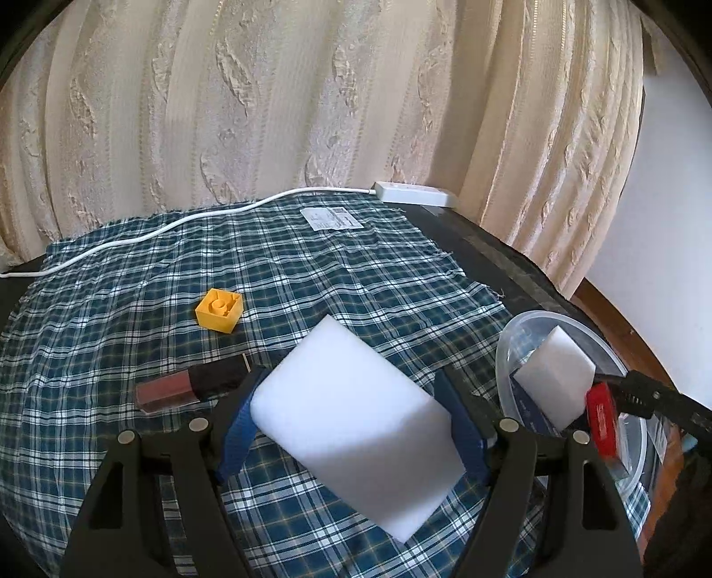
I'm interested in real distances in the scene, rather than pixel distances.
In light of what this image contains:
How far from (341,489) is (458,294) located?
26.9cm

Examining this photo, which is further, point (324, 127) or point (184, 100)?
point (324, 127)

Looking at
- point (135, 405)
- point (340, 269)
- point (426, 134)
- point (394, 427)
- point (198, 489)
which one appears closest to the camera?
point (198, 489)

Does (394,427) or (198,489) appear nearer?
(198,489)

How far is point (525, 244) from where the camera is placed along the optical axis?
0.72 metres

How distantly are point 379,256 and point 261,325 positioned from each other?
174 mm

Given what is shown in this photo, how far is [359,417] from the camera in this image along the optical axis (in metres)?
0.09

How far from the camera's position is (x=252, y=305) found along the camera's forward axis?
24.4 cm

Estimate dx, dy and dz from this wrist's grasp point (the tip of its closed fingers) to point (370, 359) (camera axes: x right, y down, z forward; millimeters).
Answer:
(8, -11, -26)

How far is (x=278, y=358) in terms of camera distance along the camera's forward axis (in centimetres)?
20.6

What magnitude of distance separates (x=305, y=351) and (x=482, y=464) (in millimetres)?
75

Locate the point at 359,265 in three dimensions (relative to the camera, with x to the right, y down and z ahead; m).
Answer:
(0.010, -0.037, 0.318)

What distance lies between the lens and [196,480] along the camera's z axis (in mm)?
49

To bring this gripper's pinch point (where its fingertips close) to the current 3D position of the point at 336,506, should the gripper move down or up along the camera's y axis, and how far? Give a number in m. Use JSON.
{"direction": "down", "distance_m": 0.089}

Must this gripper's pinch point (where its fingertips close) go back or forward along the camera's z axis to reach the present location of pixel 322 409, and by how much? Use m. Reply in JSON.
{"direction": "back", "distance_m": 0.039}

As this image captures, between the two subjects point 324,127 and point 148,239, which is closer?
point 148,239

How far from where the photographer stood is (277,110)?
1.065ft

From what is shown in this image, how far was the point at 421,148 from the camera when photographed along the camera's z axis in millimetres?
482

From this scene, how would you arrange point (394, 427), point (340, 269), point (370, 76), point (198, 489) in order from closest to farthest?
1. point (198, 489)
2. point (394, 427)
3. point (340, 269)
4. point (370, 76)

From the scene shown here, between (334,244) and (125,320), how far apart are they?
10.12 inches

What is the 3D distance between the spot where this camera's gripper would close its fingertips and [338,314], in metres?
0.11

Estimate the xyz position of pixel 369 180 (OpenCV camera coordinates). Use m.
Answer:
(0.036, -0.226, 0.495)

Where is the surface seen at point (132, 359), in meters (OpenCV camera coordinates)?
(-0.185, 0.052, 0.173)

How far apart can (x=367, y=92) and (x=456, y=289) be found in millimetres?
339

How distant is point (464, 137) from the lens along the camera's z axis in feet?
1.50

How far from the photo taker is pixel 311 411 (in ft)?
0.30

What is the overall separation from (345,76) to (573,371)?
0.45 meters
